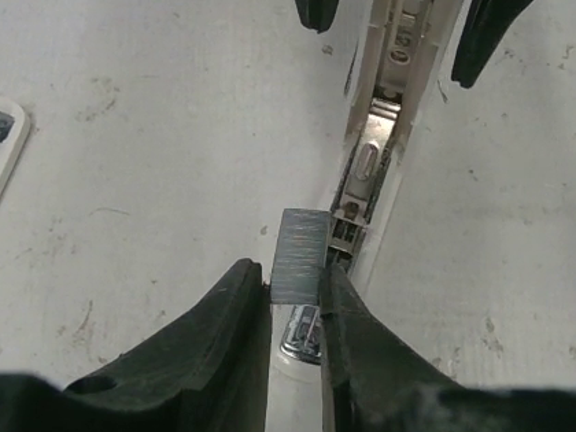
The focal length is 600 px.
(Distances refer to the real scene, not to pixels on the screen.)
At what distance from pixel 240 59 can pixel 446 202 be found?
0.119m

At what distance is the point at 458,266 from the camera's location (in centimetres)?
25.2

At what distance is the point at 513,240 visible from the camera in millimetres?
254

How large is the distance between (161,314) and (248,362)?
6.35 inches

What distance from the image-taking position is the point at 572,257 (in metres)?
0.250

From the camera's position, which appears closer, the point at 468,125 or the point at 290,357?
the point at 290,357

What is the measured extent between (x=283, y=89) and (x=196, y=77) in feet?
0.138

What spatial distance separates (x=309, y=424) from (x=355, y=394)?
0.178 meters

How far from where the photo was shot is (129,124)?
0.919 feet

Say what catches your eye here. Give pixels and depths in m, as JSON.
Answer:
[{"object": "stapler", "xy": [390, 91], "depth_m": 0.210}]

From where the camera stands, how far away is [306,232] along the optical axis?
0.153m

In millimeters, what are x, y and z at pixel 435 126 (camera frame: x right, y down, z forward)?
(68, -41, 271)

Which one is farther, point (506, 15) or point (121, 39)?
point (121, 39)

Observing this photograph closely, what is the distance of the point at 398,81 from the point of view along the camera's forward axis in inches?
8.09

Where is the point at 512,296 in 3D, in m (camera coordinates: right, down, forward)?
(0.095, 0.034, 0.247)

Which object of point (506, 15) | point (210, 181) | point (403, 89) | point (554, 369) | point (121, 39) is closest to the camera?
point (506, 15)

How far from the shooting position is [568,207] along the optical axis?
10.09 inches

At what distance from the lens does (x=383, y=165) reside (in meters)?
0.229
